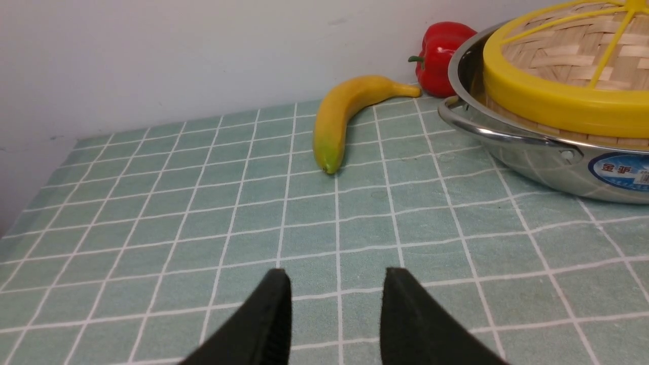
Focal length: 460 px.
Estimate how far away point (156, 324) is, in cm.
31.7
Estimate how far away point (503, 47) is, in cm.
39.1
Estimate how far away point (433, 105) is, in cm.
50.1
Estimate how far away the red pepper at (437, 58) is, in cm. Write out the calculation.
Actual size ~ 7.7 cm
Edge pixels: (426, 91), (450, 22)
Apparent size = sqrt((450 - 426)**2 + (91 - 22)**2) = 73 px
Depth = focal length * actual size / apparent size = 460 * 7.7 / 73 = 48.5 cm
